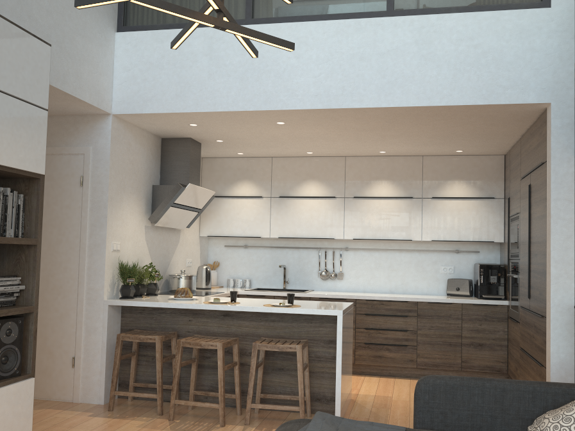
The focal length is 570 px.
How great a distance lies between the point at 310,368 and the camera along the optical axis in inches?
178

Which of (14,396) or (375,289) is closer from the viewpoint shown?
(14,396)

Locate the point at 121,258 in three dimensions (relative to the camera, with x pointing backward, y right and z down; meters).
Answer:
(-4.98, -1.45, 0.38)

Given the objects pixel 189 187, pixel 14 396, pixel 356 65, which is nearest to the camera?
pixel 14 396

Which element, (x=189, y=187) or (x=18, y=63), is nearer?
(x=18, y=63)

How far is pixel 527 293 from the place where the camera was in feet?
15.7

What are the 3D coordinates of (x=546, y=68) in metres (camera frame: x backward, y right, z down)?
(-4.09, 1.87, -1.06)

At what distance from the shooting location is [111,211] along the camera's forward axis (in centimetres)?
482

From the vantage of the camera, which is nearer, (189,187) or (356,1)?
(356,1)

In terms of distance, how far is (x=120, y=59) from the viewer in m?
4.83

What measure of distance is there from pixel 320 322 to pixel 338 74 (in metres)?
1.96

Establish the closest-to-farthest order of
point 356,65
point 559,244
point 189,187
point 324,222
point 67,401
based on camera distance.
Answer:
point 559,244, point 356,65, point 67,401, point 189,187, point 324,222

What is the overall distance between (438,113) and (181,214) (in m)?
2.74

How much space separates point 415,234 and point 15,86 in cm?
432

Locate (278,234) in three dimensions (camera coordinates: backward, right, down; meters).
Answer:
(-6.57, -0.10, 0.22)

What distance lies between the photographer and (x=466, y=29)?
4.23 metres

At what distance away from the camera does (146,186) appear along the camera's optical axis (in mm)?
5436

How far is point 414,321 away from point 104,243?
3.20 meters

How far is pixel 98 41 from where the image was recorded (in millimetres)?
4609

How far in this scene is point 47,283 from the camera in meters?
4.83

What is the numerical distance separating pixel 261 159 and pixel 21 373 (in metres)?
3.90

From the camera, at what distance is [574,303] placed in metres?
3.93

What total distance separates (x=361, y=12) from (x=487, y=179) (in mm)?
2595
